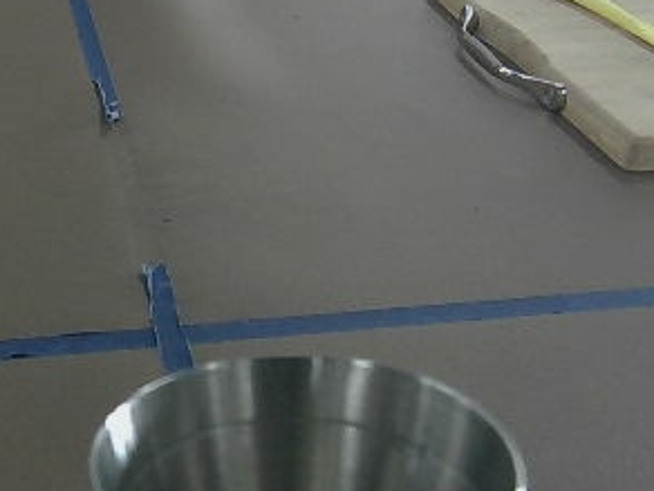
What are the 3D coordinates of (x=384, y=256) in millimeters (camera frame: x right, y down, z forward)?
(21, 4, 386)

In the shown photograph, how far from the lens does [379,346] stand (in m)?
0.34

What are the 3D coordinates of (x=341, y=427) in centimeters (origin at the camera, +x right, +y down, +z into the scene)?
(0.2, 3.1, 17.7)

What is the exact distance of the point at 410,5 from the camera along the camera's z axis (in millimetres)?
627

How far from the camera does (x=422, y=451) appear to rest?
0.17m

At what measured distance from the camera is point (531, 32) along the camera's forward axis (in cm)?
55.3

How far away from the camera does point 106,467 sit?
0.15m

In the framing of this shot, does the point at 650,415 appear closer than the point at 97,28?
Yes

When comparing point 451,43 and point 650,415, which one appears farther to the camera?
point 451,43

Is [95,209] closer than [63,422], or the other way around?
[63,422]

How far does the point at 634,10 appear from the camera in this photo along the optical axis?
601mm

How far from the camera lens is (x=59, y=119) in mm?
453

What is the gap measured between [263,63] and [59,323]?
0.24 m

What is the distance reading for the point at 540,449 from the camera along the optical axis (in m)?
0.31

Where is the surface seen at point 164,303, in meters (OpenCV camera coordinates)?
(-0.054, 0.020, 0.346)

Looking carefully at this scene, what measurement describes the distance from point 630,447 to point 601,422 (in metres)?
0.01

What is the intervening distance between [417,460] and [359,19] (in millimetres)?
460

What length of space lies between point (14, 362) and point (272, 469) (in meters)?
0.16

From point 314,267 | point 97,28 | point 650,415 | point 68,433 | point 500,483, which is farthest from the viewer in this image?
point 97,28

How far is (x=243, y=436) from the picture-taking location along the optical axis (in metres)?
0.18

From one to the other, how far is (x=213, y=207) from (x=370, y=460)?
0.24m

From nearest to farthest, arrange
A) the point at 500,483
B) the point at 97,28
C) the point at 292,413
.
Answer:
the point at 500,483, the point at 292,413, the point at 97,28

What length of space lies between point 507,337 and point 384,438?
0.18 metres
